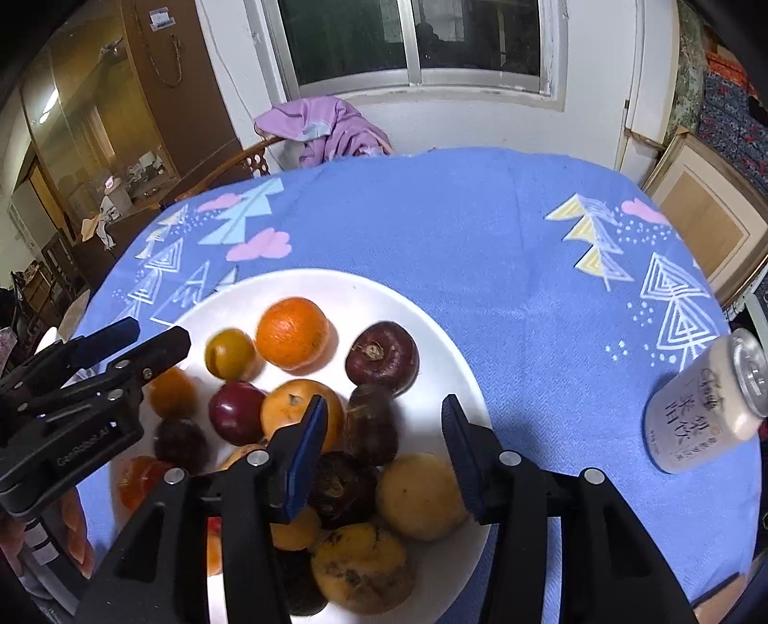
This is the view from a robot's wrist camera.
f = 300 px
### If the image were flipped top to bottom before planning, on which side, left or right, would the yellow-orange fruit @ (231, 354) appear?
left

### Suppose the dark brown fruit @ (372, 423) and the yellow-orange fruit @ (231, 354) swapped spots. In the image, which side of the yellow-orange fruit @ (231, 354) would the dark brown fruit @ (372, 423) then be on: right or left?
left

